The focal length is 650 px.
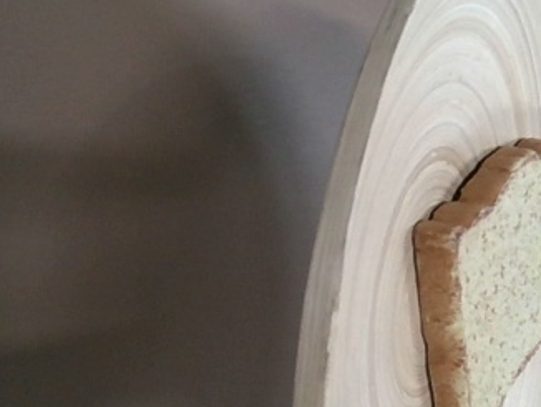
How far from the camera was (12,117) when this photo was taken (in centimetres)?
25.7

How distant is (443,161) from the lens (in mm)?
246

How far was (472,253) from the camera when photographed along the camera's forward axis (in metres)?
0.241

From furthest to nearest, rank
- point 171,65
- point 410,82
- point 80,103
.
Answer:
point 171,65, point 80,103, point 410,82

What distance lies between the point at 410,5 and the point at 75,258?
0.177 meters

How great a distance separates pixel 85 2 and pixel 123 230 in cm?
9.5

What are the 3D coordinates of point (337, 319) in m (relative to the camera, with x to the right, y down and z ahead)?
(0.015, 0.025, 0.138)

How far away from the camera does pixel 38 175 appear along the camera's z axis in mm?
266

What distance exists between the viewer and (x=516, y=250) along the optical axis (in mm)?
273

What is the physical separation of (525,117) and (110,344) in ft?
0.713

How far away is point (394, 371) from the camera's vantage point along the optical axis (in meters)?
0.232

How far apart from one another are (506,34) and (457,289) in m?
0.108

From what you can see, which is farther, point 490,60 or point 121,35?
point 121,35

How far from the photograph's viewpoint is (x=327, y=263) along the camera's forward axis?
5.56 inches

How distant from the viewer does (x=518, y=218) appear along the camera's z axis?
271mm

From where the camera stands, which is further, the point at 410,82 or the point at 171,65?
the point at 171,65

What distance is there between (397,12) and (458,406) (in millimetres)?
165

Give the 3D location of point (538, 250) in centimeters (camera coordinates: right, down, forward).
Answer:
(12.7, 2.2, 29.1)

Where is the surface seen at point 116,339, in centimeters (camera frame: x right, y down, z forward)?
(-6.8, 6.1, 29.4)

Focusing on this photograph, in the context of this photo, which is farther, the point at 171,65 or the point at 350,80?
the point at 350,80

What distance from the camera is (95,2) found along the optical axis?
280 mm

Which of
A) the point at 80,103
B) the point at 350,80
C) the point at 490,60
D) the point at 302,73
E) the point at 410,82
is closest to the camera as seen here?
the point at 410,82

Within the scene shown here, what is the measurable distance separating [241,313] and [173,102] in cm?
11.8
